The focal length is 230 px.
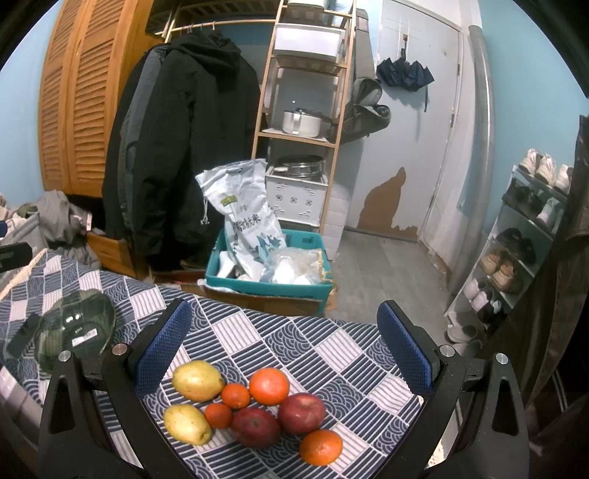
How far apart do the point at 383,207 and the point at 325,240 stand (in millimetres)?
689

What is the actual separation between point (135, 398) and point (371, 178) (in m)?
1.692

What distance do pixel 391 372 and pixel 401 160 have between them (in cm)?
148.9

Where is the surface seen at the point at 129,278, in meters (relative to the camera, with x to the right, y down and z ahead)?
(-0.394, 0.102, 0.472)

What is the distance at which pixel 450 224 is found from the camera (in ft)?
4.489

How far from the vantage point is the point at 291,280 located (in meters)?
0.625

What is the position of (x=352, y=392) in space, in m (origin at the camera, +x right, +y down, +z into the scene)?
(0.123, 0.281, 0.333)

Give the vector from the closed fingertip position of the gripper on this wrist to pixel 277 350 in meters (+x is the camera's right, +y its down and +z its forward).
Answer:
(-0.015, 0.179, 0.272)

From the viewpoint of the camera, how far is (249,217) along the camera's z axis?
68.1cm

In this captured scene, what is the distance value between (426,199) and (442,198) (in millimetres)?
141

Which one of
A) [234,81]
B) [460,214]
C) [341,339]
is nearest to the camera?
[341,339]

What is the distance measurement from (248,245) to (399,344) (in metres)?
0.593

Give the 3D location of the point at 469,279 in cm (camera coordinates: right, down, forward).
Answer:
(92.8, 20.9, 84.9)

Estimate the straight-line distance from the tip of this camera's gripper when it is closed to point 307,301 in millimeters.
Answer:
516

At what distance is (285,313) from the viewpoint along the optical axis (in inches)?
25.20

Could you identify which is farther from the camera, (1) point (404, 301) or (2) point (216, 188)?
(1) point (404, 301)

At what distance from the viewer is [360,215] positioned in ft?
5.499

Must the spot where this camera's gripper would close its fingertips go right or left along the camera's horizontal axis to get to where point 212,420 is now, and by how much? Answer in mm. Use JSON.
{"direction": "left", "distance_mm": 105}

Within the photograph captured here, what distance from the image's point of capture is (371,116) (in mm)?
682

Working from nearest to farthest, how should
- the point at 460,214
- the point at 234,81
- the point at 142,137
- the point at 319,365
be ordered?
the point at 319,365
the point at 142,137
the point at 234,81
the point at 460,214

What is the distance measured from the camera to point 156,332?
78 millimetres

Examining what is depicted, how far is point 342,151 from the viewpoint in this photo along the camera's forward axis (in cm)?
101.6

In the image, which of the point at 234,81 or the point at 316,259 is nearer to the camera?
the point at 316,259

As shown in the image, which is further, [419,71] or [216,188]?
[419,71]

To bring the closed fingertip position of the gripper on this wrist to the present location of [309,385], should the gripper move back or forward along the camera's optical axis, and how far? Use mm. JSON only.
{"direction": "forward", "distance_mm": 217}

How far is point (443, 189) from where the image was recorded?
4.664 ft

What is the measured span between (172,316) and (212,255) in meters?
0.575
